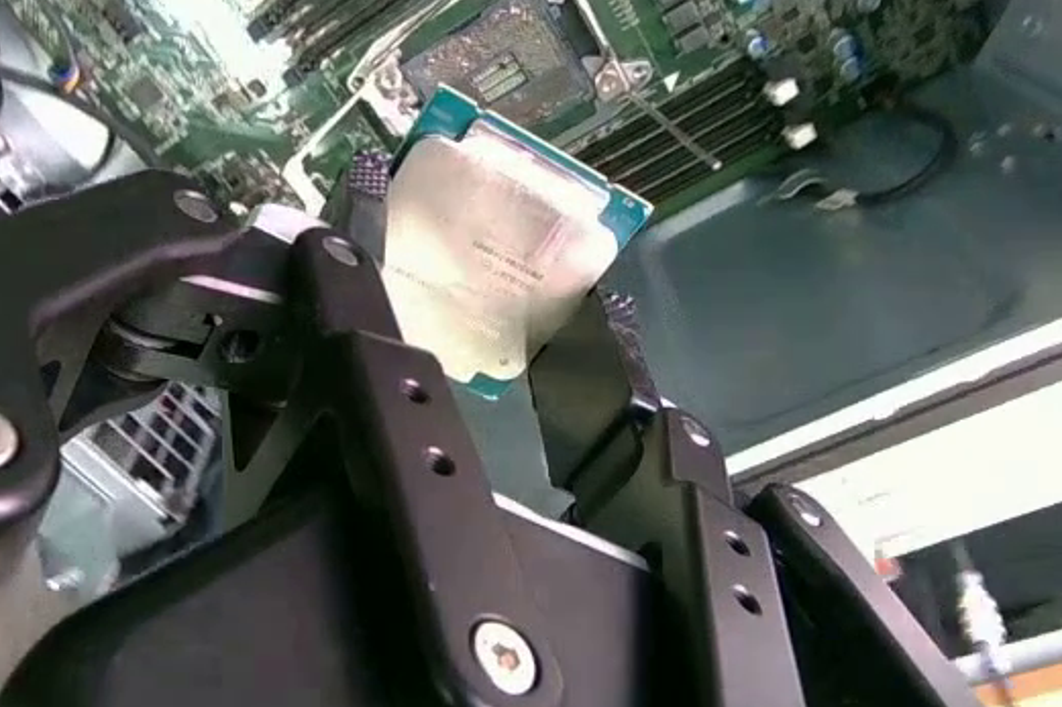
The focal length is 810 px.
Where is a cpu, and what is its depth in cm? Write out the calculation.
Position in the image: (488, 257)
Edge pixels: (386, 192), (575, 305)
Size in the image = √((575 − 386)² + (305 − 192)²) = 220 px
Actual size ≈ 4.0 cm
Depth = focal length × actual size / size in the image = 810 × 4.0 / 220 = 14.7 cm
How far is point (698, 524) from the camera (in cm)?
9.3
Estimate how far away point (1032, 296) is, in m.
0.21
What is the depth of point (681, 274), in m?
0.32
